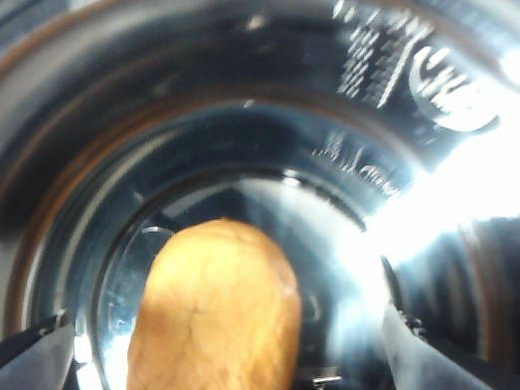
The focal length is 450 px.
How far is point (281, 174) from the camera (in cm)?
20.8
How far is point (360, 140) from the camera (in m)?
0.180
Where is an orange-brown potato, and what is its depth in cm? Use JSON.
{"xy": [215, 339], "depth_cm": 12.8}
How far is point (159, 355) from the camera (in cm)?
13.0
